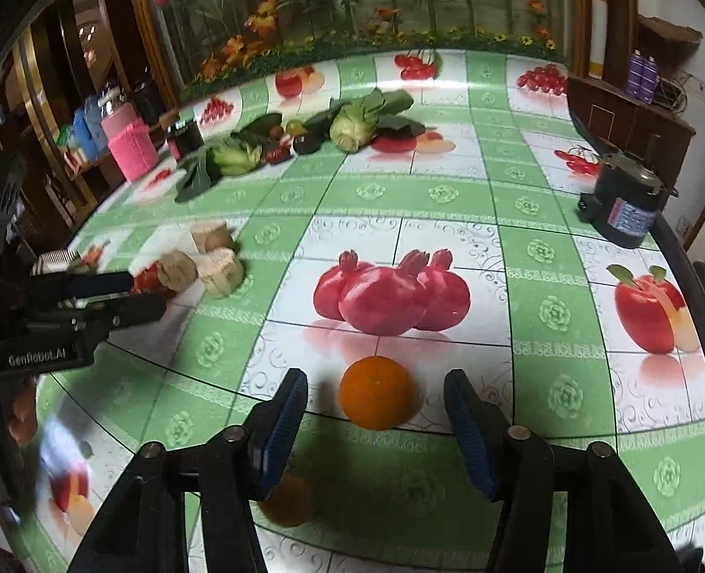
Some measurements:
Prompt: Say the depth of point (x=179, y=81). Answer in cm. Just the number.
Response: 102.8

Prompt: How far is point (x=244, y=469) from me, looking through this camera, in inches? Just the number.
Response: 2.7

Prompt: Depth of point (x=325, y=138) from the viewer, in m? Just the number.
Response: 0.313

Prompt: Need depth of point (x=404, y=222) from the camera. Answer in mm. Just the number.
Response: 203

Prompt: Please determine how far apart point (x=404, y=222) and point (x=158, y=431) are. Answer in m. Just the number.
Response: 0.208

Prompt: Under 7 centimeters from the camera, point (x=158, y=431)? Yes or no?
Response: no

